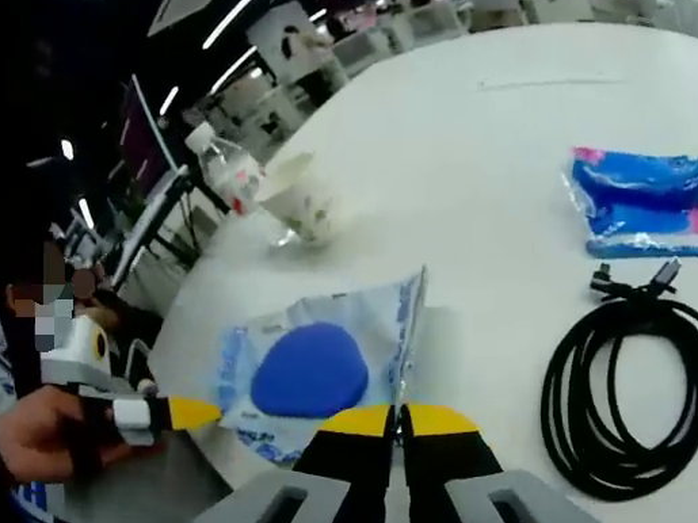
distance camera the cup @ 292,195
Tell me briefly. From the viewpoint of this photo, the cup @ 292,195 is 23.7 cm away.
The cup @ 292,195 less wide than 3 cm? no
